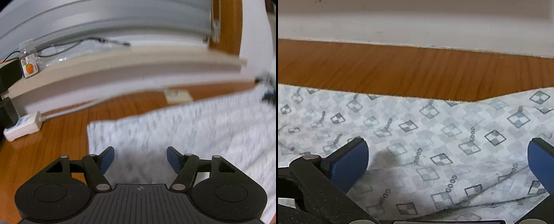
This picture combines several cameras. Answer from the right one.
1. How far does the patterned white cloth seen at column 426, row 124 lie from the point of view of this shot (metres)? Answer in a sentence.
The estimated depth of the patterned white cloth seen at column 426, row 124 from the camera is 0.18 metres.
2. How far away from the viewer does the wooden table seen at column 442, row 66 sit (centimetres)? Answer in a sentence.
From the lens, the wooden table seen at column 442, row 66 is about 28 centimetres away.
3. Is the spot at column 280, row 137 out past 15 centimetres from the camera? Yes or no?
Yes.
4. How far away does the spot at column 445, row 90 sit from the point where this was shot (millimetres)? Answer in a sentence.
Along the camera's viewing axis, the spot at column 445, row 90 is 249 millimetres out.
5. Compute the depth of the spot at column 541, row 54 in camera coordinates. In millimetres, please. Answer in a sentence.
The camera is separated from the spot at column 541, row 54 by 277 millimetres.
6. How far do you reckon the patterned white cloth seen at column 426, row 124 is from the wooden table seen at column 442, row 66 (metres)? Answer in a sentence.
The straight-line distance between the patterned white cloth seen at column 426, row 124 and the wooden table seen at column 442, row 66 is 0.11 metres.
